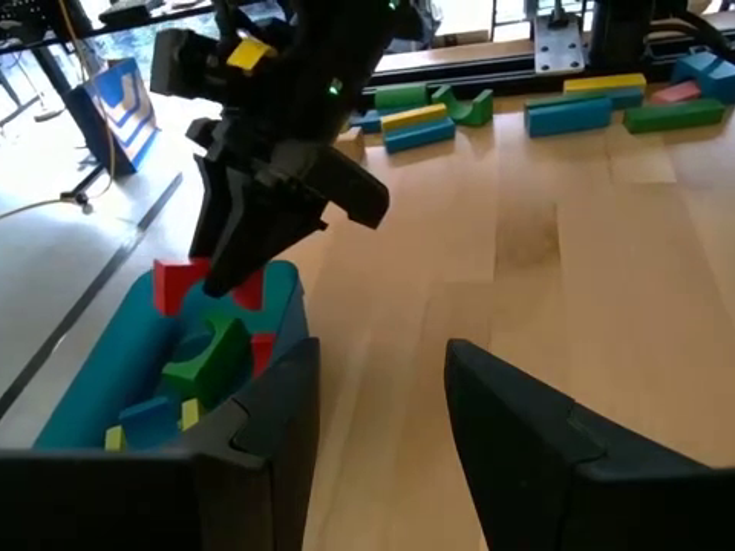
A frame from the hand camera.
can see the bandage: false
can see the red block: true
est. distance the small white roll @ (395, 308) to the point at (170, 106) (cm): can't see any small white roll
